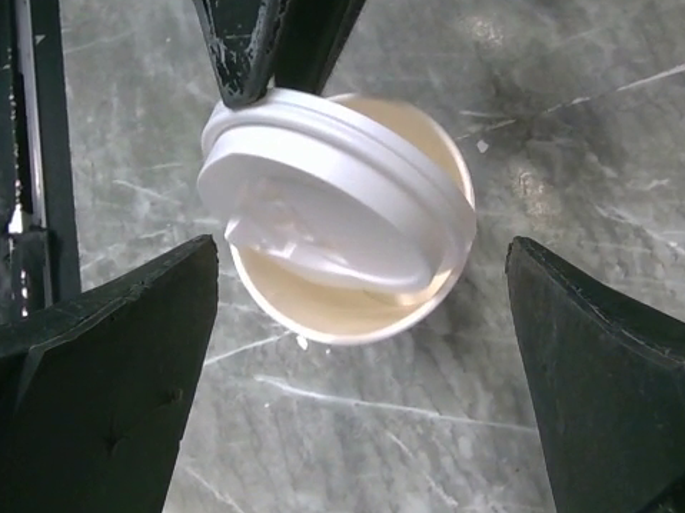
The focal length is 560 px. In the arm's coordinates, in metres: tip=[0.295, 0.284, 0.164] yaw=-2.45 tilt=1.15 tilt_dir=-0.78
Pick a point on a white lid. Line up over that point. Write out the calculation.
White lid: pixel (309, 183)
Spot straight below the gripper: (369, 254)
Gap right in the image ≈ -0.011 m
Gap up in the image ≈ 0.016 m
Image right, in the arm's axes = (cos(yaw), sin(yaw)) = (cos(-2.45), sin(-2.45)) = (-0.770, -0.638)
Image up, in the arm's axes = (-sin(yaw), cos(yaw)) = (0.638, -0.770)
Move = gap right × image right + gap up × image up = -0.011 × (-0.770, -0.638) + 0.016 × (0.638, -0.770) = (0.019, -0.005) m
New position = tip + move = (0.295, 0.284) + (0.019, -0.005) = (0.314, 0.279) m
Distance to move = √(0.019² + (-0.005)²) = 0.01965 m
Lined up already (within 0.02 m)? 0.01965 < 0.02, so yes
